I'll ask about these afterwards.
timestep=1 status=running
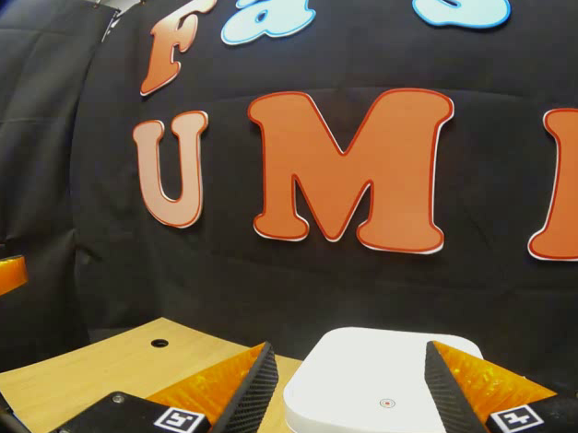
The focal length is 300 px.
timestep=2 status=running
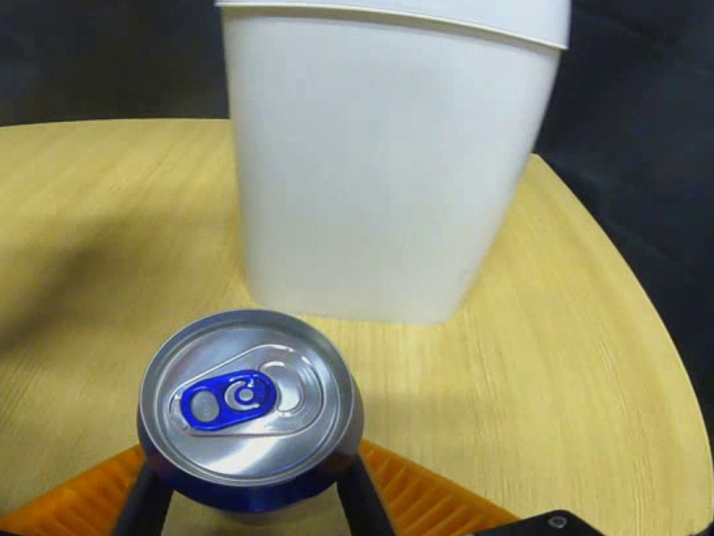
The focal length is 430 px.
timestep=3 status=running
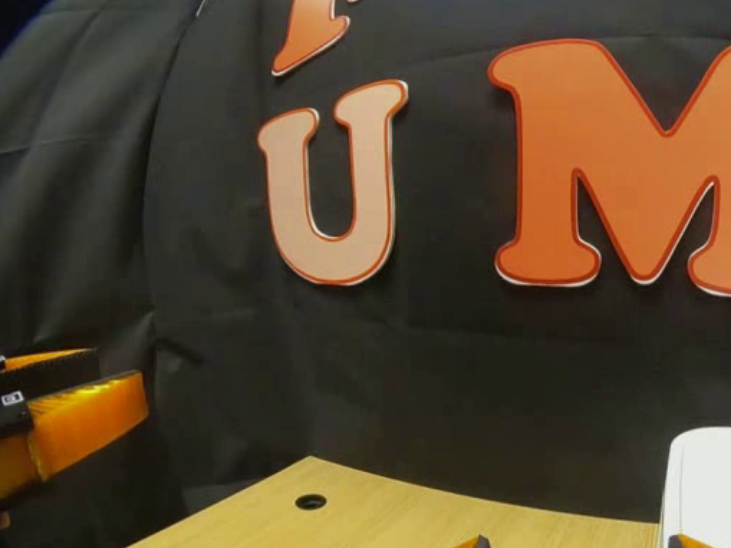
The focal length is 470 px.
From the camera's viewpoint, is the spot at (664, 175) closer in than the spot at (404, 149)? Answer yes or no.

Yes.

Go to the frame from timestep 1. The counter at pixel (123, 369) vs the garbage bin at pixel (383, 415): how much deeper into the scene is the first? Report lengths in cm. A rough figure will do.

33 centimeters.

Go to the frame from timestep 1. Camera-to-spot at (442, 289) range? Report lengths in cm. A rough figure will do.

42 centimeters.

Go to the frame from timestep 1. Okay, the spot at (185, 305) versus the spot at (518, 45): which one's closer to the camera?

The spot at (518, 45).

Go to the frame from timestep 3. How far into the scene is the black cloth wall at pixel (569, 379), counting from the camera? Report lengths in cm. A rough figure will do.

46 centimeters.

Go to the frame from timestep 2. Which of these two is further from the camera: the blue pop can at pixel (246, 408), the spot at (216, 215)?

The spot at (216, 215).

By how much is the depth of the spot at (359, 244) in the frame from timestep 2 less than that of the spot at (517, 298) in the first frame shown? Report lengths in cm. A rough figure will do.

11 centimeters.

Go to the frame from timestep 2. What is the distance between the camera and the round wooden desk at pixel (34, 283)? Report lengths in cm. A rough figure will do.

27 centimeters.

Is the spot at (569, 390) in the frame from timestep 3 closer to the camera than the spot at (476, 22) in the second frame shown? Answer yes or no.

No.

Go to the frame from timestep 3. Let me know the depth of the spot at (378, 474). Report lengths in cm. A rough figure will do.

73 centimeters.

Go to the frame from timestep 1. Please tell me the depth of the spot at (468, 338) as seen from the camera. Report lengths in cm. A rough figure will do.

41 centimeters.

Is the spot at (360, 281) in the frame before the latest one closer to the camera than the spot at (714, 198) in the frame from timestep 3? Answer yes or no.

Yes.

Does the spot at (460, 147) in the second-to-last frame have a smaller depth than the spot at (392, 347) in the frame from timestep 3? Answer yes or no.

Yes.

